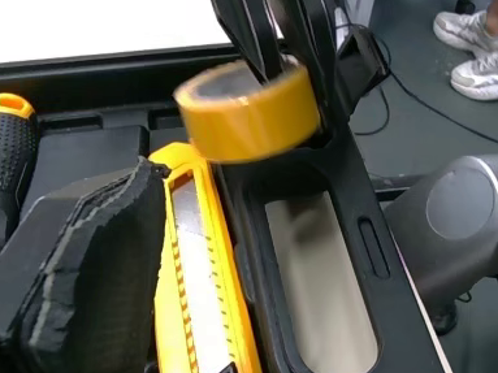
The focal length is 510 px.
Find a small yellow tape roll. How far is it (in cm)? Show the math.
Location: (239, 120)
Edge pixels: (188, 128), (312, 90)
Size in the image = sqrt((312 - 188)^2 + (128 - 90)^2) = 130 px
Real size: about 4.4 cm
Depth = focal length * real size / size in the image = 510 * 4.4 / 130 = 17.3 cm
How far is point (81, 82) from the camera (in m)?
0.228
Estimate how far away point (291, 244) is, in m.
0.210
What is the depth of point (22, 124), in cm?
21.7
